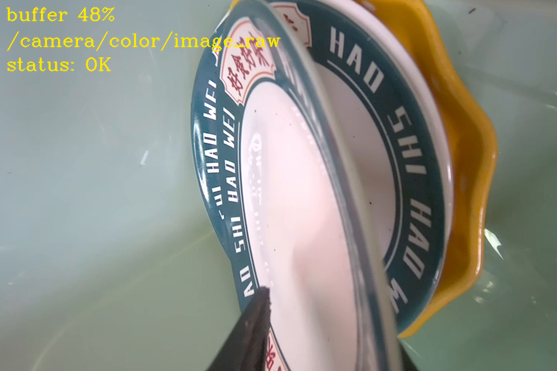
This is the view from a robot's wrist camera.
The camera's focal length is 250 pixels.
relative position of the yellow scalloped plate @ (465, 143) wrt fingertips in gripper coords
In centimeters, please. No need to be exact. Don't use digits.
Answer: six centimetres to the right, then five centimetres up, then two centimetres forward
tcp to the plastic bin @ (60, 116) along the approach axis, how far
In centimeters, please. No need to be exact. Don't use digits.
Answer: eight centimetres
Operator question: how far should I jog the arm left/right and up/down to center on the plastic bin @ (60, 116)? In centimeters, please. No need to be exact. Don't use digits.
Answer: fourteen centimetres to the left, then four centimetres up
